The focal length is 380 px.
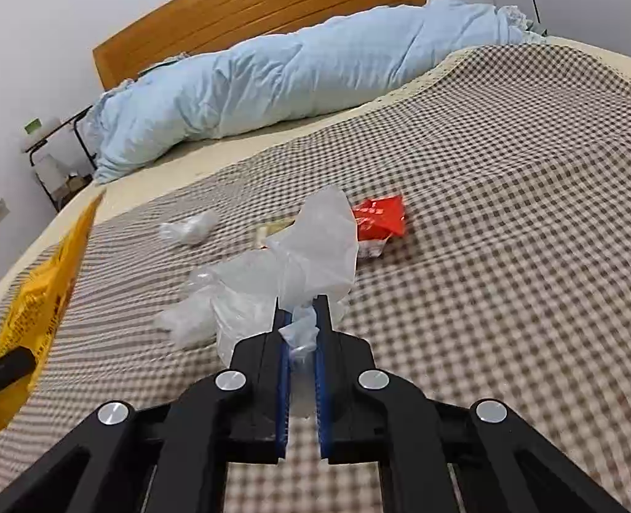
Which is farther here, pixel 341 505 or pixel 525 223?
pixel 525 223

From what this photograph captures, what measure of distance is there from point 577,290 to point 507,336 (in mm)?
71

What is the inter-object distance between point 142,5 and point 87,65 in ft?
1.607

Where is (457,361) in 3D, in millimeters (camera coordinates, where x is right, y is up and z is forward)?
(102, -78, 254)

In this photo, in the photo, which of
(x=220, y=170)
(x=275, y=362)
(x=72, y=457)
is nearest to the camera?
(x=72, y=457)

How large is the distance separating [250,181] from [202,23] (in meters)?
1.433

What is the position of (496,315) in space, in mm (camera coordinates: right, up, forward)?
(139, -49, 269)

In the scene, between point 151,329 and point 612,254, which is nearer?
point 612,254

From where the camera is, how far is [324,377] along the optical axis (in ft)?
0.274

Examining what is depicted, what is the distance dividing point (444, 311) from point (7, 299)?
3.024 ft

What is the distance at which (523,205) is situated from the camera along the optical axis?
0.339 meters

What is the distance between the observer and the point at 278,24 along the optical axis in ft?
5.196

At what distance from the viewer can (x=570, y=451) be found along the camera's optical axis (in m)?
0.164

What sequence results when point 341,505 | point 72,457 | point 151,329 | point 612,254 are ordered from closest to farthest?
1. point 72,457
2. point 341,505
3. point 612,254
4. point 151,329

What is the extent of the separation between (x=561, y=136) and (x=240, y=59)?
0.701m

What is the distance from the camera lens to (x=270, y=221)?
50.8 cm

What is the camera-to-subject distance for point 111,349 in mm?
412

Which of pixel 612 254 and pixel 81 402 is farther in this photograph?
pixel 81 402

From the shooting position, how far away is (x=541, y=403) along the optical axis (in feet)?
0.651

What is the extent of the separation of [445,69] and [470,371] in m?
0.647

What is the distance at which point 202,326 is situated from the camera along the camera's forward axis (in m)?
0.355

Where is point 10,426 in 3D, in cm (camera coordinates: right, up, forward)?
(-38.0, -23.5, 33.0)

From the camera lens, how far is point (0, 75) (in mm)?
1388
